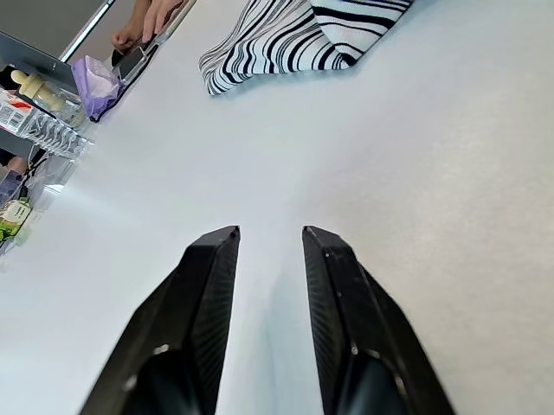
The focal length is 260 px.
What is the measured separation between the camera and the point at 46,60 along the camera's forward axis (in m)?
0.59

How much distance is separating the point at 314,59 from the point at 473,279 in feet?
0.54

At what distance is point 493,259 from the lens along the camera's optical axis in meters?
0.09

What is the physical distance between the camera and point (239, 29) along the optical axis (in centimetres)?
29.1

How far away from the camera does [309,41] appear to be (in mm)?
187

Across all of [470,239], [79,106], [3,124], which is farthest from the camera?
[79,106]

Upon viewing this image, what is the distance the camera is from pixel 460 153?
10.6 centimetres

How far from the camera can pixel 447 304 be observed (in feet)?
0.29

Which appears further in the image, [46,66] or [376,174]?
[46,66]

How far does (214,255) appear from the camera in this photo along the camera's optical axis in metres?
0.07

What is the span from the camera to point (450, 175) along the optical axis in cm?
10.4

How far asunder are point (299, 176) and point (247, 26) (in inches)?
9.07

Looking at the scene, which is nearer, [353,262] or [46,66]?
[353,262]

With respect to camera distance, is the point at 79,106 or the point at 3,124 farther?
the point at 79,106

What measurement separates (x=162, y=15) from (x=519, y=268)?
799 millimetres

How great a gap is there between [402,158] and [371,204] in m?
0.03

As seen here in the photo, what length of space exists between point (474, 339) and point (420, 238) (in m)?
0.04

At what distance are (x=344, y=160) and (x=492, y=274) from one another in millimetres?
80

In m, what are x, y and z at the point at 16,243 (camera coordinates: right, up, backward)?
(-0.544, -0.044, -0.536)

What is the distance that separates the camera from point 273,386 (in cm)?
10.2

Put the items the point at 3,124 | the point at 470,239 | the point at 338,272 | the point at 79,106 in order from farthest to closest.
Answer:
1. the point at 79,106
2. the point at 3,124
3. the point at 470,239
4. the point at 338,272

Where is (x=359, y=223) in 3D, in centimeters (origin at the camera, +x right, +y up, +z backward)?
(3.6, -0.1, -11.7)

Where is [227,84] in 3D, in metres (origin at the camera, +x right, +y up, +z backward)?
(-0.050, 0.133, -0.252)
